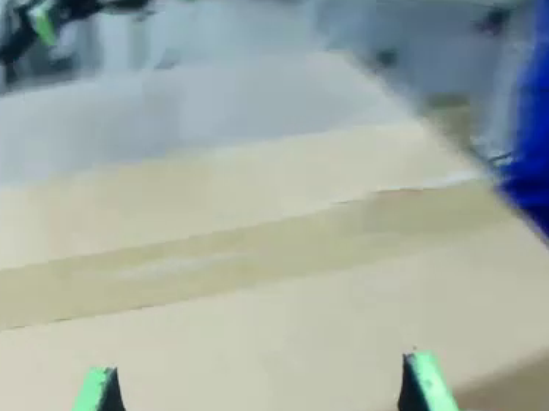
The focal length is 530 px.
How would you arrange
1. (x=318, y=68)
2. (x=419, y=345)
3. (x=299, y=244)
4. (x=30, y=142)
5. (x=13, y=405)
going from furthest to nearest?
(x=318, y=68)
(x=30, y=142)
(x=299, y=244)
(x=419, y=345)
(x=13, y=405)

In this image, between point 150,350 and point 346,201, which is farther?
point 346,201

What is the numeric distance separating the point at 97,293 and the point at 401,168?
9.21 inches

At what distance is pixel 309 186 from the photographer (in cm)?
36.3

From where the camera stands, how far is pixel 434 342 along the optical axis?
254mm

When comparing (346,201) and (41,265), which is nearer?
(41,265)

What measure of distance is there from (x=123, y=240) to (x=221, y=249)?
0.06 meters

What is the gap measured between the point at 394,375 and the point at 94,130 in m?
0.53

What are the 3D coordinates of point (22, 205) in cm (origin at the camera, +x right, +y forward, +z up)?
(-17.2, 33.6, 0.1)

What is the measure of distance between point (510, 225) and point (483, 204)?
0.087ft

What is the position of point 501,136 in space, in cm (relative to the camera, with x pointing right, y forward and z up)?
(116.4, 253.9, 35.3)

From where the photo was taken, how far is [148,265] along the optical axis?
0.30 metres

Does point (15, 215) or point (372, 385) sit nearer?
point (372, 385)

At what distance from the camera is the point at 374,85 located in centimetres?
76.7

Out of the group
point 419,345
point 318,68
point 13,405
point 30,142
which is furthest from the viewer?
point 318,68

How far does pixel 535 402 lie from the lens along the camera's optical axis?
29.4 cm

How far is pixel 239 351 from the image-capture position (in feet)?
0.81

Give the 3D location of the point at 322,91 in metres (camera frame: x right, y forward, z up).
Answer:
(0.069, 0.739, 0.161)

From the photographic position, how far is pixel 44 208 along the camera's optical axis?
0.34 m

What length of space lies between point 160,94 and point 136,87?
54mm

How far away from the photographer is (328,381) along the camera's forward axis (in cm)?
23.5

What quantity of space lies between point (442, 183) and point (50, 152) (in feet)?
1.51

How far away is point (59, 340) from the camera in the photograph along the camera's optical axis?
0.25 m
